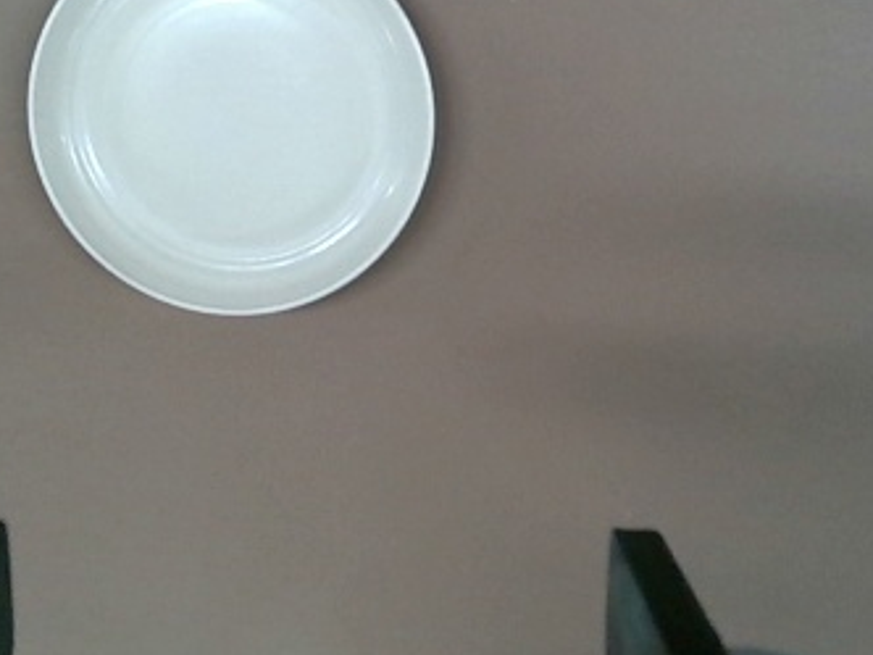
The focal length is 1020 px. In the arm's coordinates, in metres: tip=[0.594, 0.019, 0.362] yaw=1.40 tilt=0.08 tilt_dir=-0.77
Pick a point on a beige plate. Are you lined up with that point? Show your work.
Beige plate: pixel (235, 114)
Going straight down, the gripper lands at: (387, 173)
Offset right in the picture ≈ -0.076 m
Offset up in the picture ≈ 0.029 m
Picture right, in the arm's axes = (cos(yaw), sin(yaw)) = (cos(1.40), sin(1.40)) = (0.170, 0.985)
Picture up, in the arm's axes = (-sin(yaw), cos(yaw)) = (-0.985, 0.170)
Move = offset right × picture right + offset up × picture up = -0.076 × (0.170, 0.985) + 0.029 × (-0.985, 0.170) = (-0.041, -0.070) m
Goal = tip + move = (0.594, 0.019) + (-0.041, -0.070) = (0.553, -0.051) m
Length of the move = √((-0.041)² + (-0.070)²) = 0.081 m
Lined up (within 0.02 m)? 0.081 ≥ 0.02, so no
